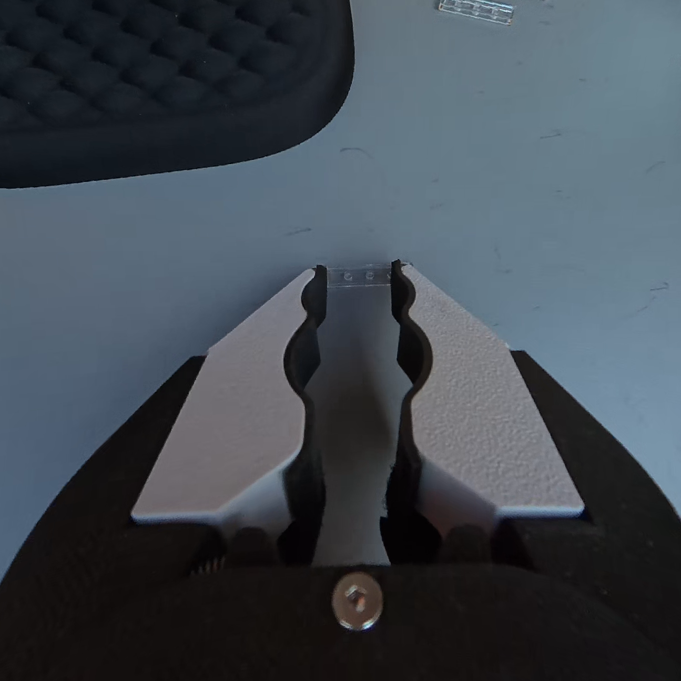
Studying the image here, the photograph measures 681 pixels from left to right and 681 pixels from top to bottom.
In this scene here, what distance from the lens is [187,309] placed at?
0.160 meters

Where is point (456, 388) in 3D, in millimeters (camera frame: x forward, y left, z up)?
(85, -24, -9)

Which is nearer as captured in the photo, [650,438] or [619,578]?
[619,578]

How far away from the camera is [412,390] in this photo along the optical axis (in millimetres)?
89

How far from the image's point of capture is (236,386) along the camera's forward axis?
0.290ft

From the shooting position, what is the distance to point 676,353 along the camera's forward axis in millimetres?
145

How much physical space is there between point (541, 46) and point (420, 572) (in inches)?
7.97

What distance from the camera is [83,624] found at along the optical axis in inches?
2.24

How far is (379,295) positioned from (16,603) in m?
0.122

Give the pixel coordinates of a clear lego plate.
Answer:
[361,274]

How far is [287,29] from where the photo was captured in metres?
0.151

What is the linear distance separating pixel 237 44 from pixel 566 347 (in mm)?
165

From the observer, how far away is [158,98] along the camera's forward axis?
0.150 metres

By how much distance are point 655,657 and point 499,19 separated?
212 mm

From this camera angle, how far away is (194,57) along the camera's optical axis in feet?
0.497

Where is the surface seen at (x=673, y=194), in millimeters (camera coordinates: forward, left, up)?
(153, -130, 58)
